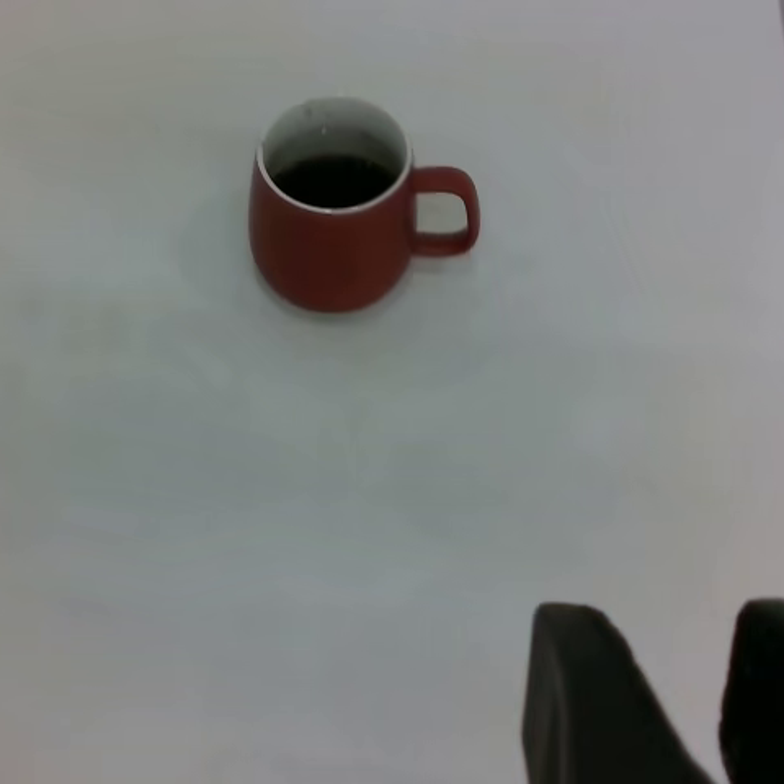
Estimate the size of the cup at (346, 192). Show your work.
Real span ≈ 11.0 cm
Endpoints: (298, 106), (396, 281)
Span in the image = sqrt((396 - 298)^2 + (281 - 106)^2) = 201 px
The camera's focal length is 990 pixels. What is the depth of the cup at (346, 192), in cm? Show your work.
Depth = focal length * real span / span in the image = 990 * 11.0 / 201 = 54.2 cm
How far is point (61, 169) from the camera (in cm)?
62.9
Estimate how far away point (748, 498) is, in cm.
52.0
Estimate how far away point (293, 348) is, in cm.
56.5
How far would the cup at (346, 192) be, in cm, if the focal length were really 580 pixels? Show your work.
Depth = focal length * real span / span in the image = 580 * 11.0 / 201 = 31.7 cm
